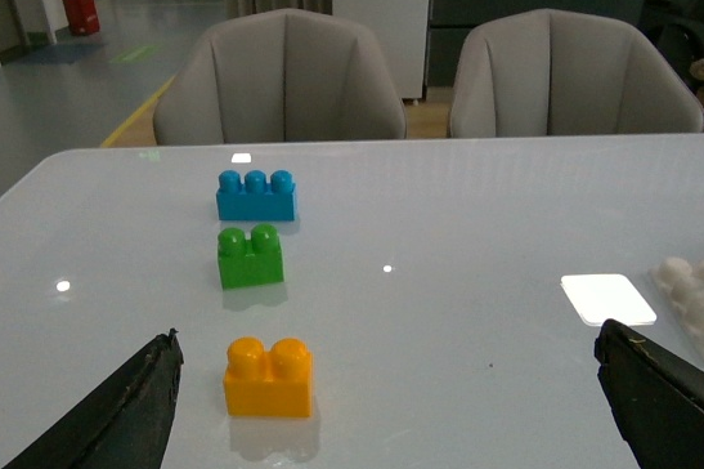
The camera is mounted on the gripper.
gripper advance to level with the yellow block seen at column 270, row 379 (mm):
184
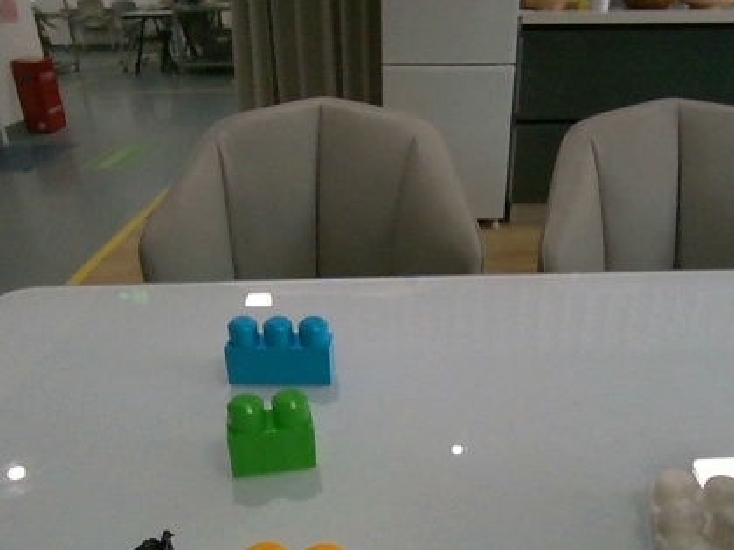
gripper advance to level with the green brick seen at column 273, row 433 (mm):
347
